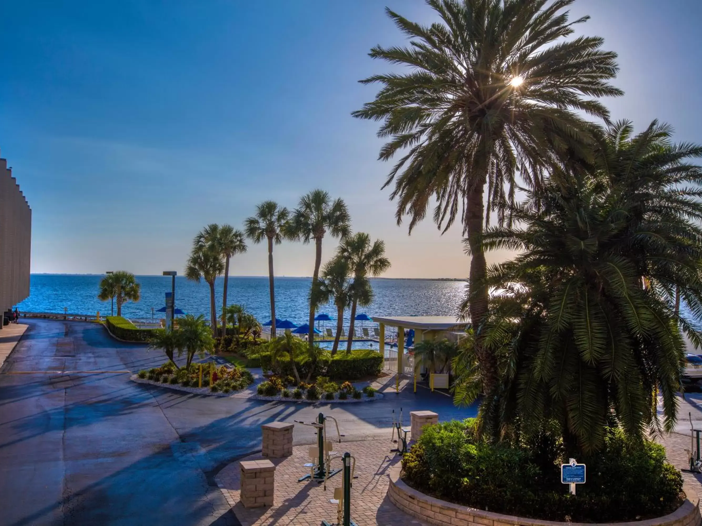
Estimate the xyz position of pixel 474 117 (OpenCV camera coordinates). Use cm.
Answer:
(298, -350, 1371)

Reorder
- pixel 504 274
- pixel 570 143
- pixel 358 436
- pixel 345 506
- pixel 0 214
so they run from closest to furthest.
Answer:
pixel 345 506
pixel 504 274
pixel 570 143
pixel 358 436
pixel 0 214

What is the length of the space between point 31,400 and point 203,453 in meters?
10.0

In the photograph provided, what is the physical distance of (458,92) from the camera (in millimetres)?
13764

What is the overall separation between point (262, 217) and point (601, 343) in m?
32.6

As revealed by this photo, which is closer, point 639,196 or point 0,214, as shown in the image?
point 639,196

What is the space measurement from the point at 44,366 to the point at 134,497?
70.2 ft

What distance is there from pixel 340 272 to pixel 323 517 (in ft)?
69.4

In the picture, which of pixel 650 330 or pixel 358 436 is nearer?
pixel 650 330

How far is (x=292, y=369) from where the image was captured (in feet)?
86.2

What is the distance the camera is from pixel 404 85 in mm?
13816

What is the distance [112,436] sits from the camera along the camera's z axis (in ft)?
52.0

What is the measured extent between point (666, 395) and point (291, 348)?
17.2m

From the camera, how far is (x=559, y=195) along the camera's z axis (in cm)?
1217

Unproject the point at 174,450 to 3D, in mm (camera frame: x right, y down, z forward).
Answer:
(-4507, 4781, 14616)

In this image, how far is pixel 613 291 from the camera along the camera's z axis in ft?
33.1

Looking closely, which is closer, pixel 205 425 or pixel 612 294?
pixel 612 294

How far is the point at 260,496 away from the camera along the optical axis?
416 inches

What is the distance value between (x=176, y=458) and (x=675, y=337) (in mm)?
11226

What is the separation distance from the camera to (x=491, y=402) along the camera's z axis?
1111cm

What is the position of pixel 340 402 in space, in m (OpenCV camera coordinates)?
(-0.38, 5.42, 22.10)

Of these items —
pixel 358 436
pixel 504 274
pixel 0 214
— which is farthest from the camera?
pixel 0 214

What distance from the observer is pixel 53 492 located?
1123 centimetres
